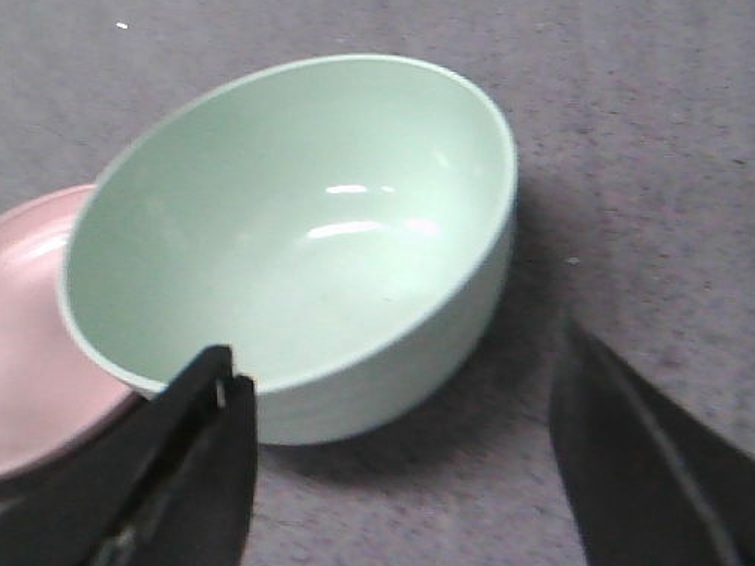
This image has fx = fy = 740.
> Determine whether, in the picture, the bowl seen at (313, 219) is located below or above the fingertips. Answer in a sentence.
In the picture, the bowl seen at (313, 219) is above the fingertips.
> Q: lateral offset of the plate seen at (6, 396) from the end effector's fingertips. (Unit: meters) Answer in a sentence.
For the fingers to line up with the plate seen at (6, 396), the hand should shift 0.205 m left.
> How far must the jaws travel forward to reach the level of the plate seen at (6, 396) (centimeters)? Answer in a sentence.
The fingertips would draw even with the plate seen at (6, 396) after a forward move of 23.4 cm.
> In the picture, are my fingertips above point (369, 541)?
Yes.
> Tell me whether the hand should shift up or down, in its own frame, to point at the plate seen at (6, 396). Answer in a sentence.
For pointing at the plate seen at (6, 396), the required vertical shift in the end effector's frame is down.
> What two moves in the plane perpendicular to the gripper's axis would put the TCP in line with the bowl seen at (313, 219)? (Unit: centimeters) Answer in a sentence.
In gripper coordinates, pointing the fingers straight at the bowl seen at (313, 219) calls for a shift of 4.4 cm left and 8.7 cm down.
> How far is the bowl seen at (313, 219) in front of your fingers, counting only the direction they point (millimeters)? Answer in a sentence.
To be level with the bowl seen at (313, 219), the gripper must still advance 278 mm.
